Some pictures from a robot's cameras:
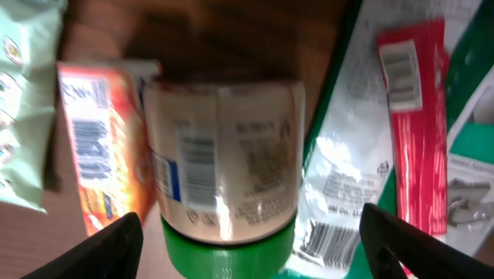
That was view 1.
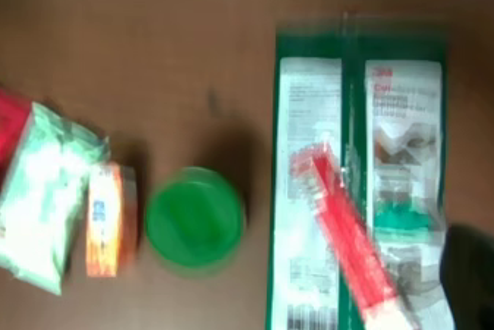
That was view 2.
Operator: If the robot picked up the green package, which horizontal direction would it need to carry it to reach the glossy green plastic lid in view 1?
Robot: right
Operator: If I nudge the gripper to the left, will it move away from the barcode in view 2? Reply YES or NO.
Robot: YES.
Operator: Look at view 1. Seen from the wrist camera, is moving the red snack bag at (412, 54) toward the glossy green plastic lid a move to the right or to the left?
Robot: left
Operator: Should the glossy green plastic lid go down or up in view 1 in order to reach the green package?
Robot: up
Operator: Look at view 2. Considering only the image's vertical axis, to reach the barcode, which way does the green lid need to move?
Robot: down
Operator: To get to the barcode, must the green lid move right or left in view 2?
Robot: right
